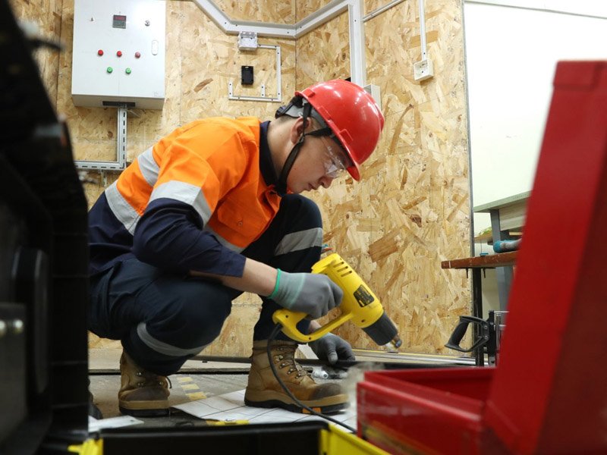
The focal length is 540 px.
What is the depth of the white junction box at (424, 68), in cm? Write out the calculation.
Edge pixels: (423, 59), (423, 80)
Real size: about 13.7 cm
Size in pixels = 80 - 59 = 21 px
Distance from the camera = focal length * real size / size in pixels = 540 * 13.7 / 21 = 352.3 cm
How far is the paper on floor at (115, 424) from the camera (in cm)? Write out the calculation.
Edge pixels: (88, 425), (143, 422)
Real size: about 13.1 cm
Size in pixels = sqrt((143 - 88)^2 + (425 - 422)^2) = 55 px
Distance from the camera = focal length * real size / size in pixels = 540 * 13.1 / 55 = 128.6 cm
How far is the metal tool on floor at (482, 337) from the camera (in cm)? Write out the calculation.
Edge pixels: (444, 345), (500, 345)
Real size: about 17.7 cm
Size in pixels = 500 - 444 = 56 px
Distance from the camera = focal length * real size / size in pixels = 540 * 17.7 / 56 = 170.7 cm
